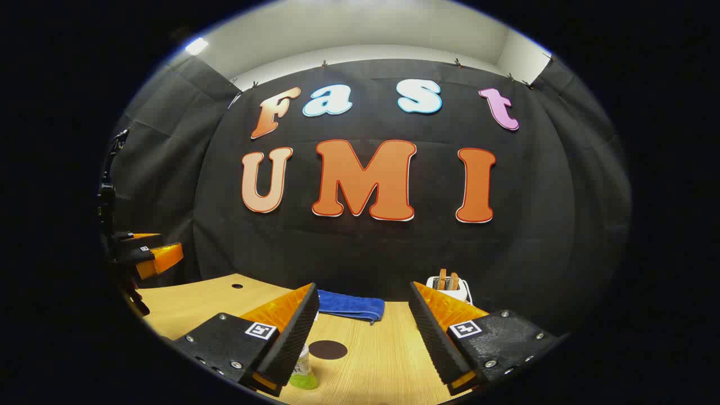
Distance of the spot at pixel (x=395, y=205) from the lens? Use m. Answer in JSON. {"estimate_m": 0.587}
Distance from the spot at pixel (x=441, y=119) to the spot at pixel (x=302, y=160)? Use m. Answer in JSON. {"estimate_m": 0.584}
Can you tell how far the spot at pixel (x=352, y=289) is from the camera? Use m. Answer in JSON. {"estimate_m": 0.619}
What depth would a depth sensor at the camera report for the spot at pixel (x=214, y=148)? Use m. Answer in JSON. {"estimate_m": 0.766}
